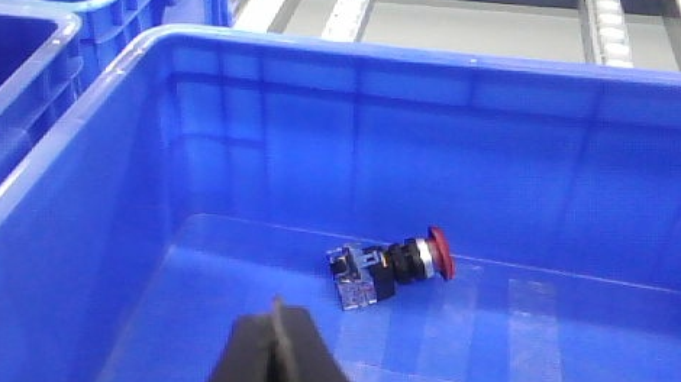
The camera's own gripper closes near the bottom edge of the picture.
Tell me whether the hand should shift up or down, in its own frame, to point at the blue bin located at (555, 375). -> down
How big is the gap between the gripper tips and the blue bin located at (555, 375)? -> approx. 38.1 centimetres
